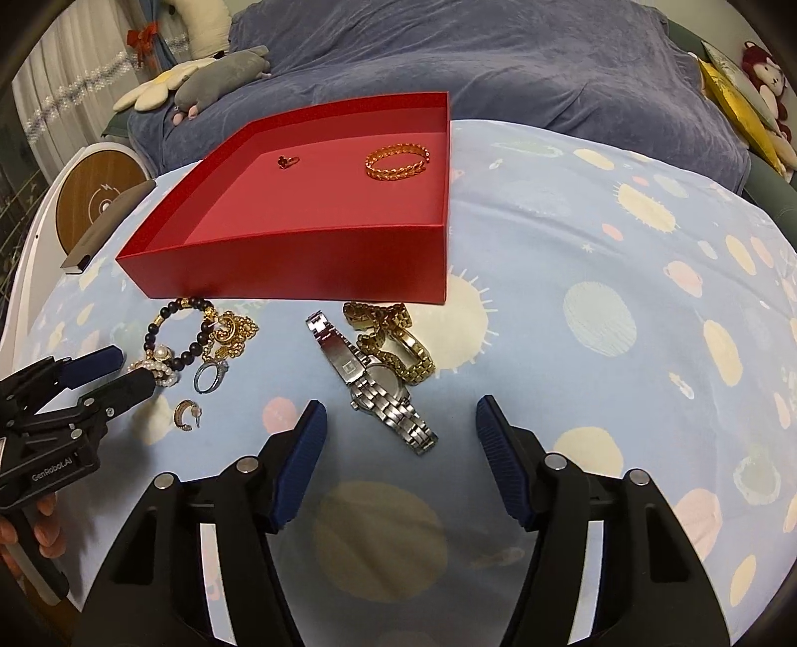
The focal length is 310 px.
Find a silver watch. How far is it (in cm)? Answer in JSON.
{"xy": [377, 391], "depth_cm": 12.7}
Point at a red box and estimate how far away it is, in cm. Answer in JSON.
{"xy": [244, 228], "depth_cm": 22.4}
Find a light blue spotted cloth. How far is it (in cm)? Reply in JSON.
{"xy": [621, 304], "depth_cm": 14.2}
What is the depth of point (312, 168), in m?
0.268
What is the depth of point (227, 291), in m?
0.172
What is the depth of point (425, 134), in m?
0.284
